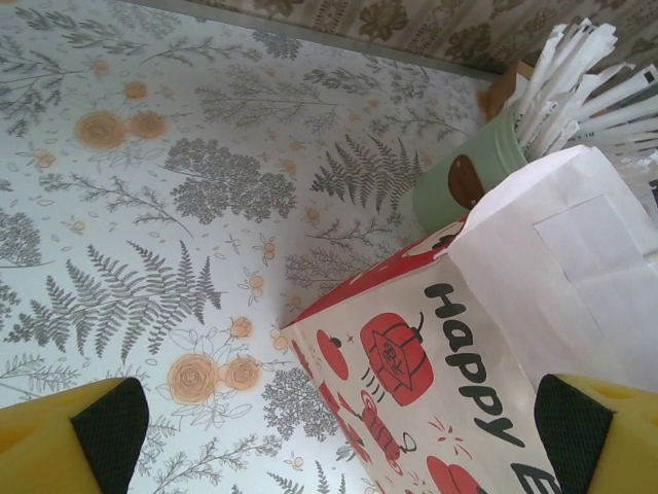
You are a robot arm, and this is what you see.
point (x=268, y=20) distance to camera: 0.498 metres
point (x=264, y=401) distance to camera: 0.351 metres
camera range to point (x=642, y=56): 0.641 metres
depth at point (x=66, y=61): 0.371 metres
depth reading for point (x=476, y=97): 0.580 metres
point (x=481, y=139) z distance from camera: 0.380 metres
